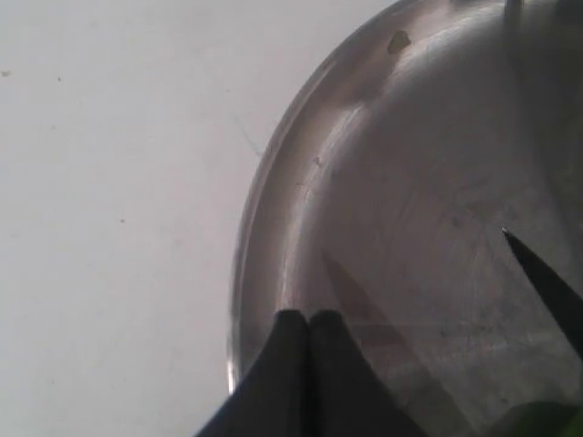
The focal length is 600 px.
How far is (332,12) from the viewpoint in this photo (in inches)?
8.82

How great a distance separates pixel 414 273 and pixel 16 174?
130 mm

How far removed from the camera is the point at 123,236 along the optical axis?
189 millimetres

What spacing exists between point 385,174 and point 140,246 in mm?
84

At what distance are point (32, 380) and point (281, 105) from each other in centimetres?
11.5

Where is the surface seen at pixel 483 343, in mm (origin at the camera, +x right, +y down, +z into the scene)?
(62, 40, 197)

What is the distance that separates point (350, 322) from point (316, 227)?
0.033 meters

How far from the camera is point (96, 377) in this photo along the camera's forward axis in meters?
0.179

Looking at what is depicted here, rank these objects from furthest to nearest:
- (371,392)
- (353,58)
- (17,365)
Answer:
(353,58)
(17,365)
(371,392)

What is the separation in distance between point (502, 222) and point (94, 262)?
0.135 m

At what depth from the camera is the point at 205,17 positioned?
213 millimetres

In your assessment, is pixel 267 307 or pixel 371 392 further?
pixel 267 307

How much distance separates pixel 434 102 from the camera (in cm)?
21.2

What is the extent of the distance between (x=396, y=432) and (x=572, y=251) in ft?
0.513

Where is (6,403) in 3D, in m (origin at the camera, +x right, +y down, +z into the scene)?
(-0.079, 0.051, 0.173)

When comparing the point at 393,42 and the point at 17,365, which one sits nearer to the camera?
the point at 17,365

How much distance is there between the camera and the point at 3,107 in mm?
193

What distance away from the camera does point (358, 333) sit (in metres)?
0.192

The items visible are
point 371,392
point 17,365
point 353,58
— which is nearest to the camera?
point 371,392

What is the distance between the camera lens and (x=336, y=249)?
0.650ft

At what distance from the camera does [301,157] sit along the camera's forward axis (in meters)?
0.205

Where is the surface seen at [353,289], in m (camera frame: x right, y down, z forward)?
(0.020, 0.023, 0.196)
